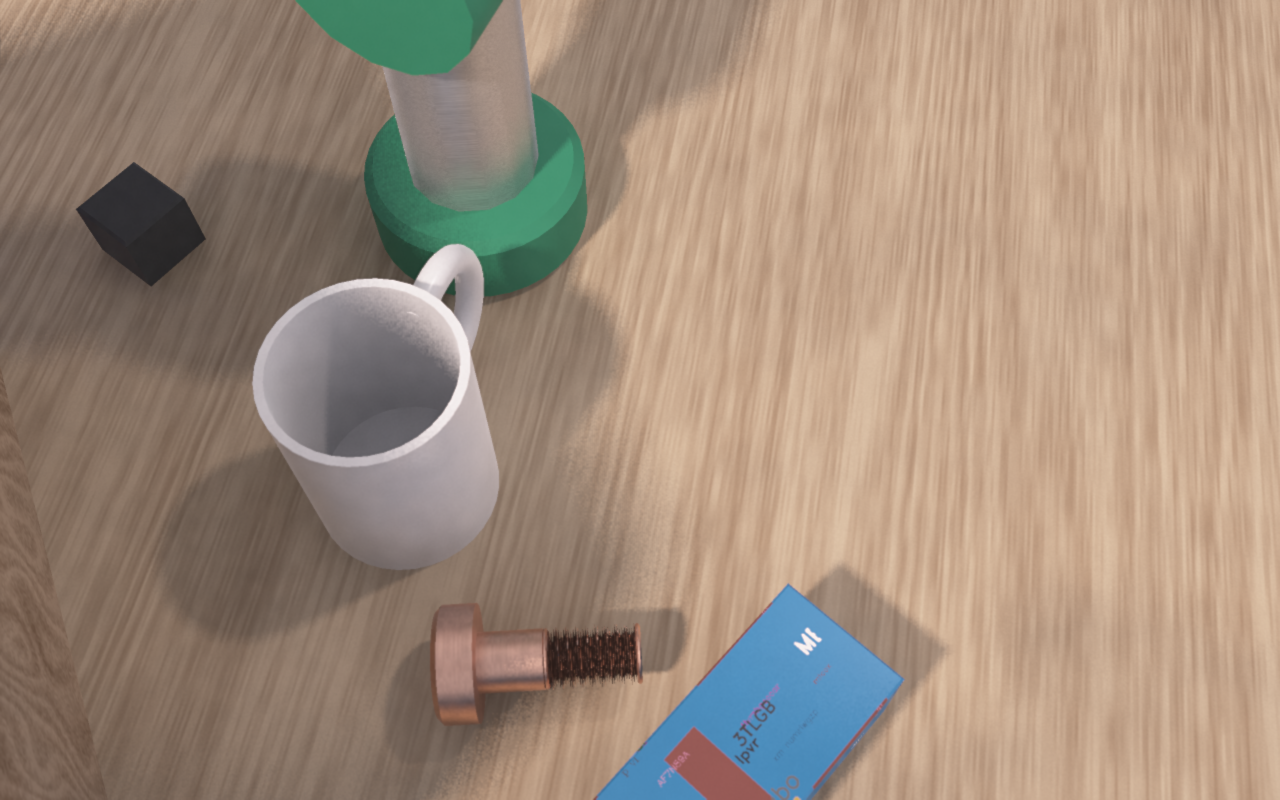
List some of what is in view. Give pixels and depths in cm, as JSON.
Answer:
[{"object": "cube", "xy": [142, 223], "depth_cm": 46.8}]

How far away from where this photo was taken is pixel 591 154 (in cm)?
52.0

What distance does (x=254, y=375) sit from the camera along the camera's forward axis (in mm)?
373

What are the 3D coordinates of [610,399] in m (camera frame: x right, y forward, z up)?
(-0.011, 0.464, 0.000)

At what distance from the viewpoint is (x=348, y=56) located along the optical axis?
0.546 m

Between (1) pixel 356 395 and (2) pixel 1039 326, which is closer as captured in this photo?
(1) pixel 356 395

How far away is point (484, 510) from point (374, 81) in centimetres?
21.5

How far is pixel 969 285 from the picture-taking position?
487mm

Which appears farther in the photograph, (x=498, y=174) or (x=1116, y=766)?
(x=498, y=174)

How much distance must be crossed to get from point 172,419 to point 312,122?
0.480ft

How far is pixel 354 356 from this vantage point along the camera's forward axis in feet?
1.378

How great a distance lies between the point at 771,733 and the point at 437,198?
0.746 feet

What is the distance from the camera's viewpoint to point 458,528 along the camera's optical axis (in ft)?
1.383

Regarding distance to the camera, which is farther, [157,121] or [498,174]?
[157,121]

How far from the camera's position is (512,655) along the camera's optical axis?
388mm

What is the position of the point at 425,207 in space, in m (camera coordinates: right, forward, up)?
(-0.080, 0.463, 0.072)

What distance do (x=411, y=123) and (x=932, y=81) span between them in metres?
0.237

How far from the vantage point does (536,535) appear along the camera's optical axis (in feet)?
1.438
